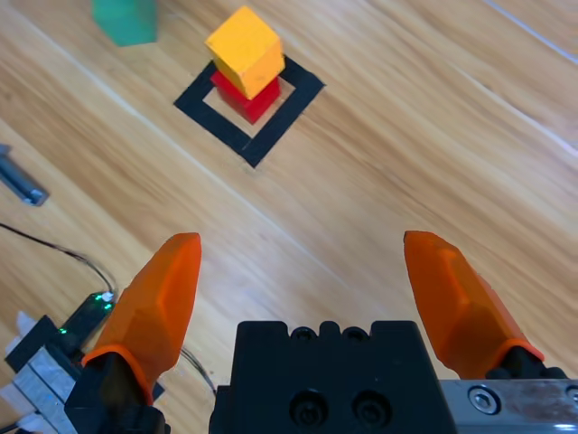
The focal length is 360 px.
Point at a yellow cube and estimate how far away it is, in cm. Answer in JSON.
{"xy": [246, 49], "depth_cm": 25.1}
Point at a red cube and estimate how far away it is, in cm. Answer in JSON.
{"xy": [251, 108], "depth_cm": 30.4}
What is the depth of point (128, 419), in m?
0.08
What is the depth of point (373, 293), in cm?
31.0
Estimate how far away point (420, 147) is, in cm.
31.8
